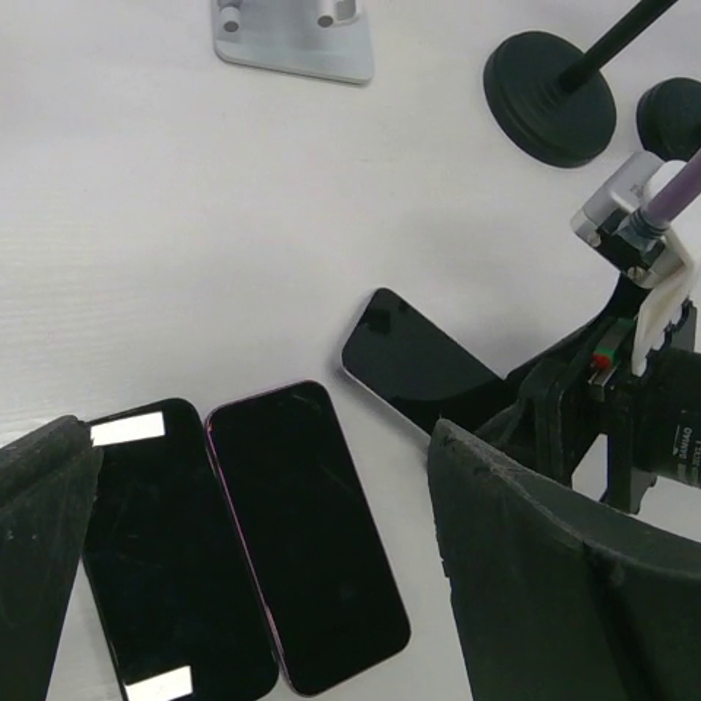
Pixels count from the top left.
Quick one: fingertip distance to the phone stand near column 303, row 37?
35 centimeters
